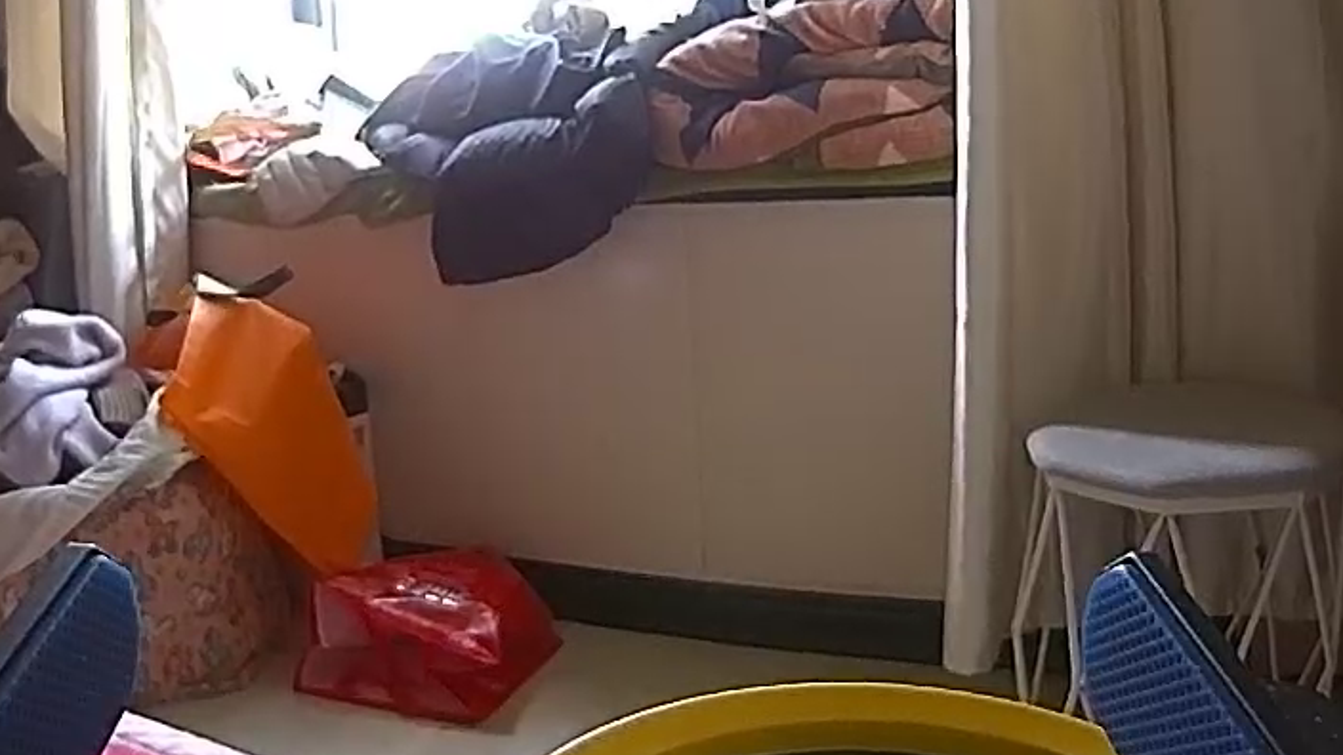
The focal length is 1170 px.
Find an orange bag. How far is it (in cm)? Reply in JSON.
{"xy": [254, 403], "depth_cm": 159.5}
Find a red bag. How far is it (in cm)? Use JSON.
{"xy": [424, 635], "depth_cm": 151.7}
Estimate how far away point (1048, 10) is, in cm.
118.3
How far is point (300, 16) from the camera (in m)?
2.48
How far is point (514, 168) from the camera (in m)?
1.63
